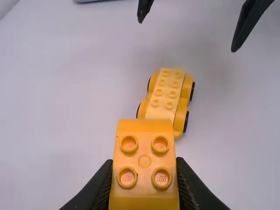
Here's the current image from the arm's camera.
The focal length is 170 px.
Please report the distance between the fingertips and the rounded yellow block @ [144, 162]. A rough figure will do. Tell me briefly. The distance from the fingertips to the rounded yellow block @ [144, 162] is 1 cm.
